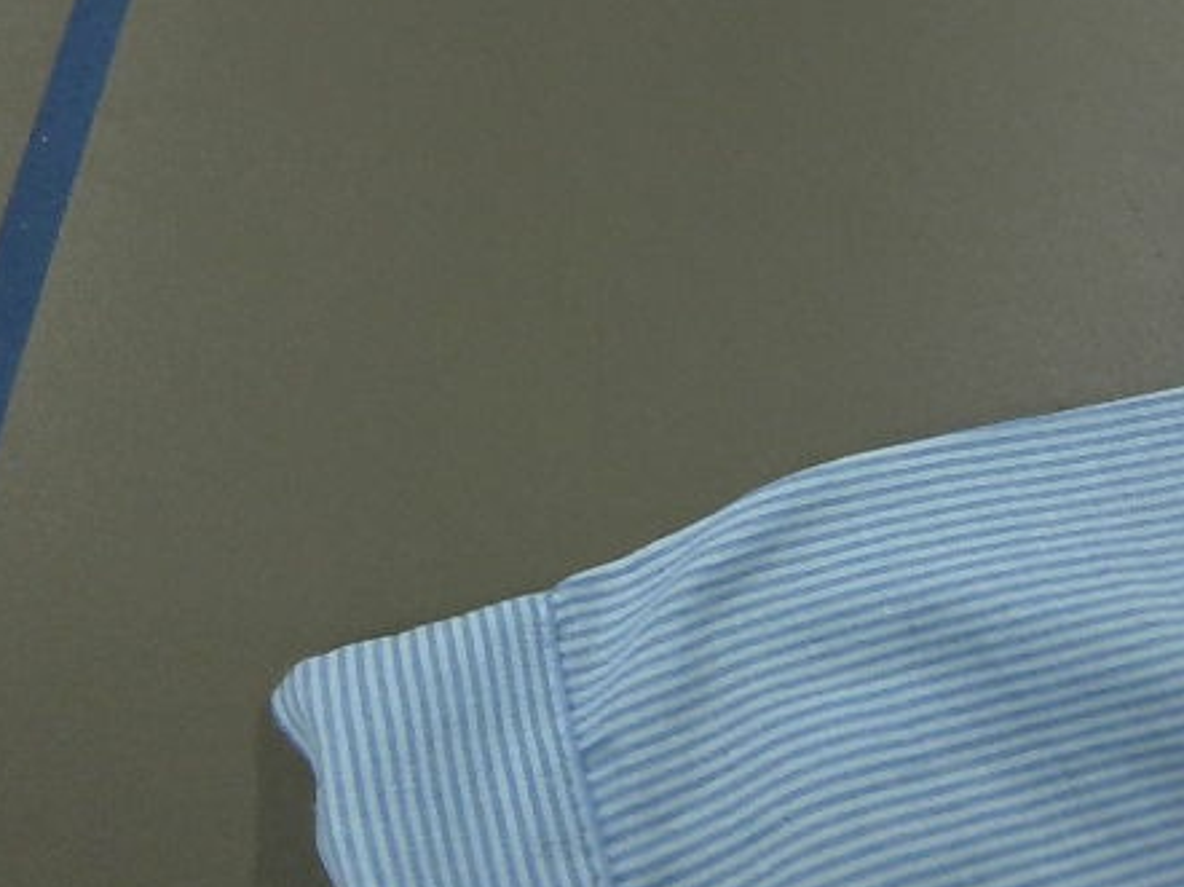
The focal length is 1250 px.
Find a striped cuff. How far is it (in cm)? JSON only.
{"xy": [454, 832], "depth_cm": 16.9}
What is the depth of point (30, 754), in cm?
17.8
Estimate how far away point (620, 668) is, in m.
0.185
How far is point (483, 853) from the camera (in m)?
0.168
